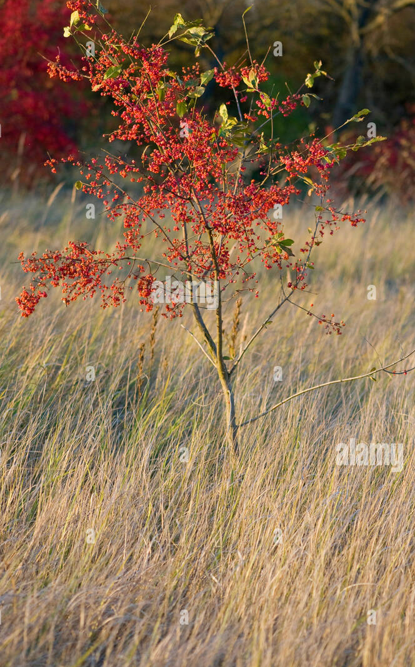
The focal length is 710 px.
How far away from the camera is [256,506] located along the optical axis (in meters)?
2.87

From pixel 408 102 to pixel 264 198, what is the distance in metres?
13.7

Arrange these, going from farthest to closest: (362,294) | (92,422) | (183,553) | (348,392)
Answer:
(362,294) → (348,392) → (92,422) → (183,553)

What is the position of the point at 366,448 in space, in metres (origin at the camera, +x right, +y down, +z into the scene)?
(0.74, 0.54, 3.32)

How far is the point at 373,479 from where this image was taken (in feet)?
10.3

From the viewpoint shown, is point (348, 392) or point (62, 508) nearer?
point (62, 508)

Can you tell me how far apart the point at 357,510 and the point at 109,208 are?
157 cm

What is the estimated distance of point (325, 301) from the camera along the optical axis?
5438mm

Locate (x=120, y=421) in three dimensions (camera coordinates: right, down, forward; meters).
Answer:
(-0.44, 0.44, 3.58)

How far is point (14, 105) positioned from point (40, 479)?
7065 mm

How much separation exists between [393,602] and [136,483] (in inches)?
44.2

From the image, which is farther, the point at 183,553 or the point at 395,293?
the point at 395,293

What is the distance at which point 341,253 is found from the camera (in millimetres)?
6790

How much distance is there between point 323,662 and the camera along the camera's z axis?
85.4 inches

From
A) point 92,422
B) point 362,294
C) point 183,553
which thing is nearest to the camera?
point 183,553

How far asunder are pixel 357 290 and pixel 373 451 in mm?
2741

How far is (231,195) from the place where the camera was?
283 centimetres

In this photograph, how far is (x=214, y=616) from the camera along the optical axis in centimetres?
239

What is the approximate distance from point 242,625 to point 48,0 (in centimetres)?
897

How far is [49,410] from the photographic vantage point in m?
3.43

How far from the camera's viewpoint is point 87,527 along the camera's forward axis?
2.74 meters

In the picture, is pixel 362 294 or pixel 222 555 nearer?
pixel 222 555

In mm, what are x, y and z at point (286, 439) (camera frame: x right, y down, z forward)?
(369, 495, 3330)
